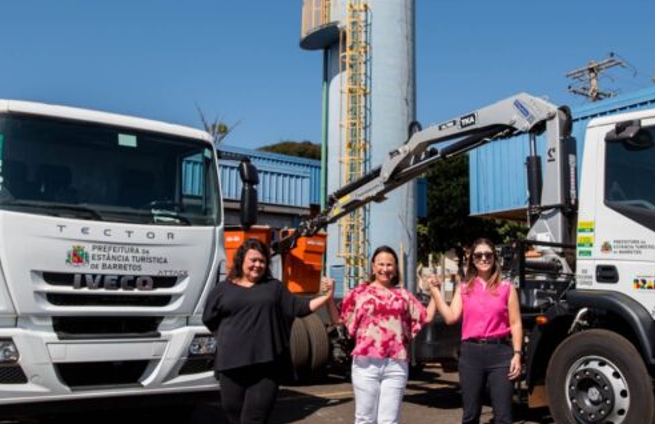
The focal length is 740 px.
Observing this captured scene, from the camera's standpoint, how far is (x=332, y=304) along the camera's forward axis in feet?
17.6

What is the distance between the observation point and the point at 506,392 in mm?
5100

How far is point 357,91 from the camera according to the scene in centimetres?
2296

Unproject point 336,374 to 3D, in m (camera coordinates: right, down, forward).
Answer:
(0.15, 2.57, 11.82)

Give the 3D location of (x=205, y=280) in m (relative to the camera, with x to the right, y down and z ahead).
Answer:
(-1.10, 0.62, 6.78)

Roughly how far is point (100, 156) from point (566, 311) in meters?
4.40

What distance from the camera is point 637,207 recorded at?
614cm

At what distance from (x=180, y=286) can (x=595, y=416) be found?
372 centimetres

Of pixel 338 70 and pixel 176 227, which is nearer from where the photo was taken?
pixel 176 227

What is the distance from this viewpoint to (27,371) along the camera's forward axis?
19.3 ft

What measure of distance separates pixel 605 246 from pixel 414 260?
54.3 feet

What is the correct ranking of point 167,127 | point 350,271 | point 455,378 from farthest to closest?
1. point 350,271
2. point 455,378
3. point 167,127

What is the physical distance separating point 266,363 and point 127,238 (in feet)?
6.68

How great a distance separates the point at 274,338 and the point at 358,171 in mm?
17700

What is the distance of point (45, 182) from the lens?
6.41 m

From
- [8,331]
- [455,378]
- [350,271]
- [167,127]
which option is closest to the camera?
[8,331]

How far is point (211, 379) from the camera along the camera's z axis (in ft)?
21.9

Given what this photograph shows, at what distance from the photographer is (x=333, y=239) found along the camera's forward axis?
910 inches

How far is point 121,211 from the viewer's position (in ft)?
21.6

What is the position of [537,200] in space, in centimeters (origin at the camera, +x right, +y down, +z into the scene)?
(214, -11, 739)

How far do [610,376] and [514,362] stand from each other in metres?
1.35

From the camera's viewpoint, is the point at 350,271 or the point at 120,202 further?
the point at 350,271

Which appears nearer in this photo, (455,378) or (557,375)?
(557,375)
